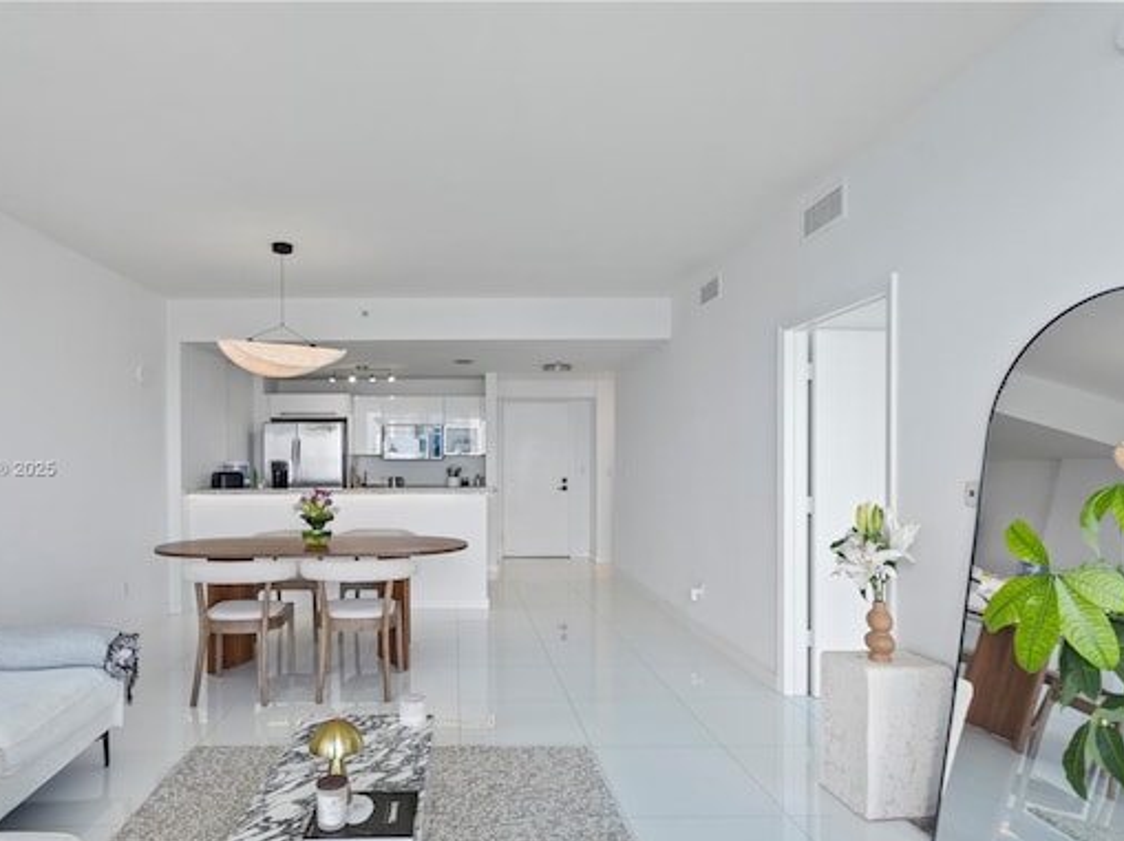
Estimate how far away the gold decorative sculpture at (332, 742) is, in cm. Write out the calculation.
Opposite edges: (336, 717), (336, 775)
True span ≈ 15.9 cm
Apparent span = 775 - 717 = 58 px
Focal length ≈ 700 px
Distance = focal length * true span / apparent span = 700 * 15.9 / 58 = 191.9 cm
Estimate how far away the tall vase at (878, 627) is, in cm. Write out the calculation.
Opposite edges: (875, 601), (882, 662)
True span ≈ 23.3 cm
Apparent span = sqrt((882 - 875)^2 + (662 - 601)^2) = 61 px
Distance = focal length * true span / apparent span = 700 * 23.3 / 61 = 267.4 cm
